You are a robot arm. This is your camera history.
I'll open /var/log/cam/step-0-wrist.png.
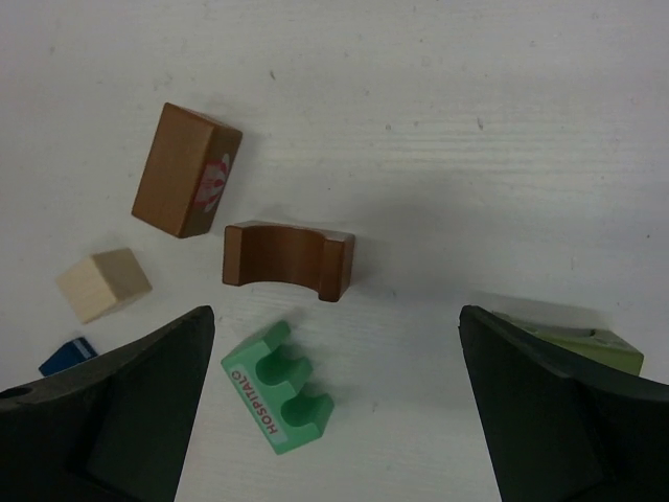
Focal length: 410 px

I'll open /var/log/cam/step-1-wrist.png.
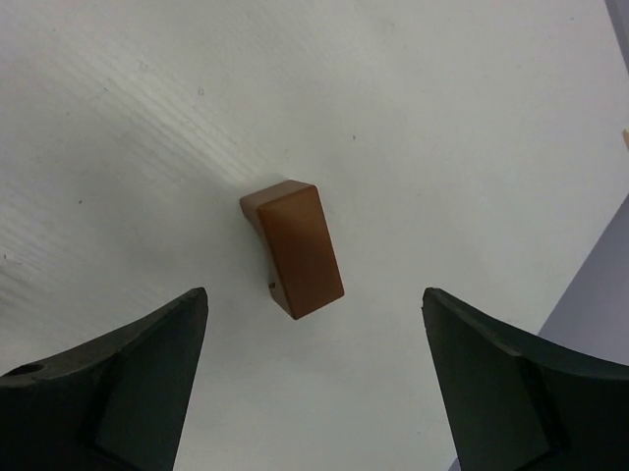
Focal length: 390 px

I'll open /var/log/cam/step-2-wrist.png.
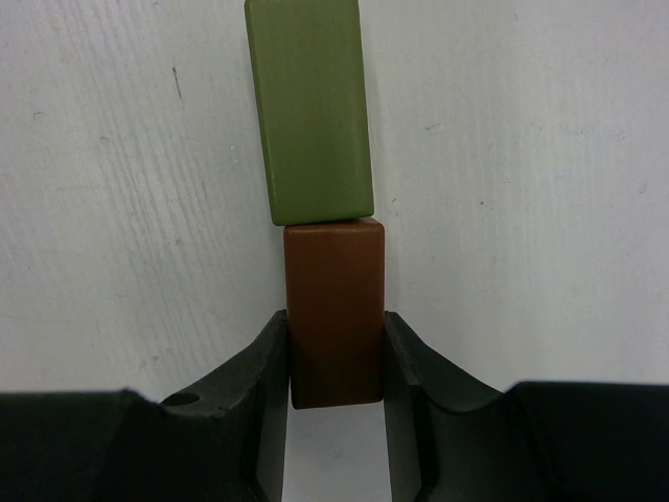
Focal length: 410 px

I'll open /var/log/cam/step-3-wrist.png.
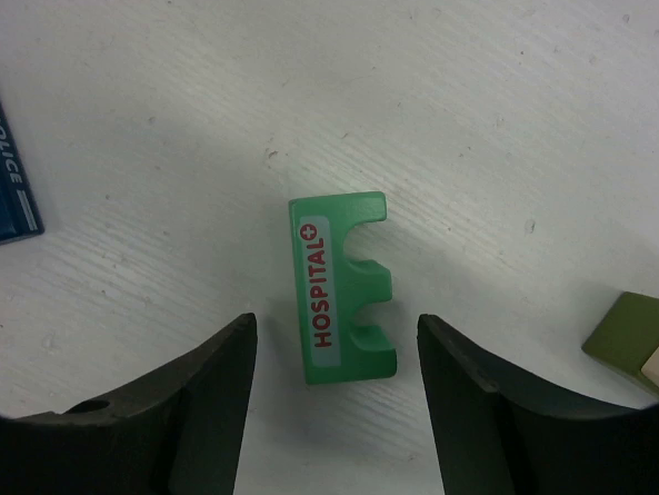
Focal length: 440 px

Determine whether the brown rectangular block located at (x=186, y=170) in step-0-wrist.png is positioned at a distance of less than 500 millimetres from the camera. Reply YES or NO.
YES.
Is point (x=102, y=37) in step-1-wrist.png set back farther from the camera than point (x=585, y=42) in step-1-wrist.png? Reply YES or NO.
NO.
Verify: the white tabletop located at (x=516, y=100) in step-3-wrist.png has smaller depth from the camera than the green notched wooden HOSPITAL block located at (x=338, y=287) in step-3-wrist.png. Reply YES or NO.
NO.
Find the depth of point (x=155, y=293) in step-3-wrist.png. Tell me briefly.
Approximately 157 millimetres.
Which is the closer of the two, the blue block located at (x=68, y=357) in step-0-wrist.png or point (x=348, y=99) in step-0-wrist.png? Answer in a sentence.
The nearer one is point (x=348, y=99) in step-0-wrist.png.
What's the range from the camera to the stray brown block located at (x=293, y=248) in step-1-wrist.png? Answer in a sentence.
Its depth is about 171 millimetres.
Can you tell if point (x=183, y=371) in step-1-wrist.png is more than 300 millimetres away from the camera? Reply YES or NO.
NO.
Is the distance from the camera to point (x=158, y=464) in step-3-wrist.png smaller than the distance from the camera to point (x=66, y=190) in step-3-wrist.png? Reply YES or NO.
YES.
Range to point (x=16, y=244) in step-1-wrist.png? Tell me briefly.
Estimated at 148 millimetres.
